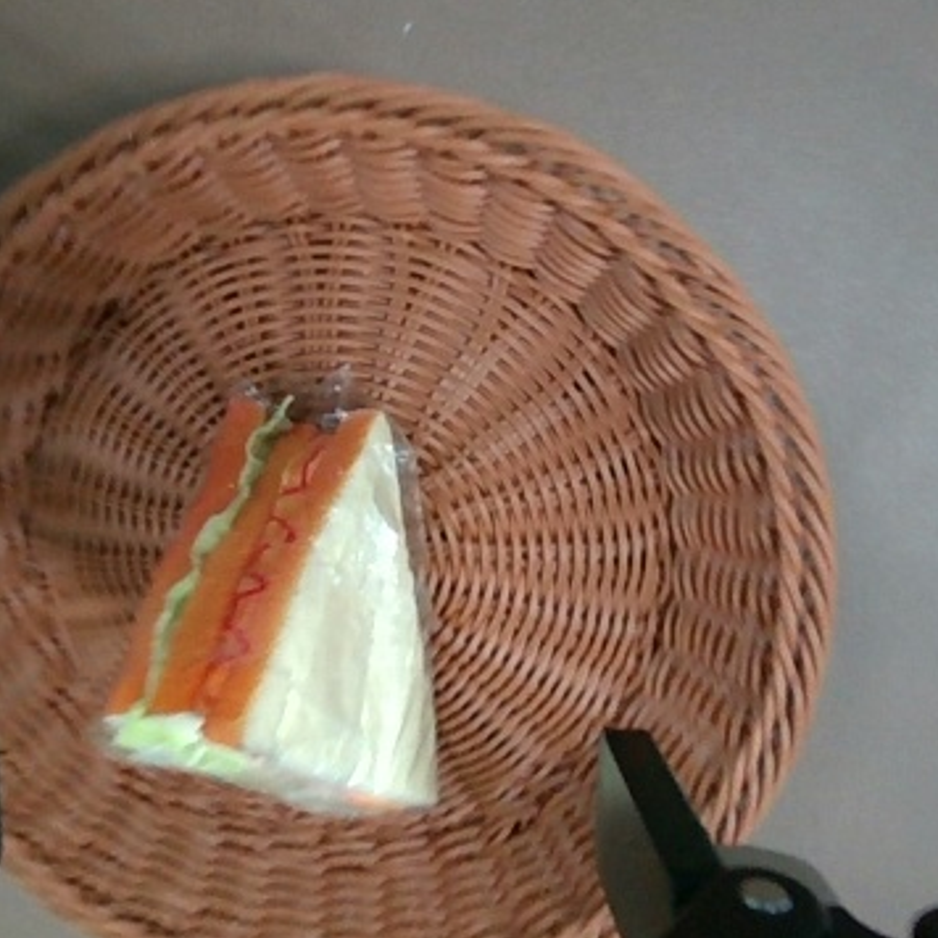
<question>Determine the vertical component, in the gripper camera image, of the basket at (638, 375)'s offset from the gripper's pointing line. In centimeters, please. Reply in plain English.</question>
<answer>3.9 cm up.</answer>
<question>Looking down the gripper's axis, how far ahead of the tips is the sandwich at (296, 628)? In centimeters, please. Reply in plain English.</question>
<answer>Still 8.7 cm.</answer>
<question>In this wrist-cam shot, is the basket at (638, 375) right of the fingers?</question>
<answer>yes</answer>
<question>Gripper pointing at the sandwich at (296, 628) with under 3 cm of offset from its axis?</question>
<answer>yes</answer>
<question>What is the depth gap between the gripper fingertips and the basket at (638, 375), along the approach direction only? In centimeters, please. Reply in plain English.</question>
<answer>16.3 cm.</answer>
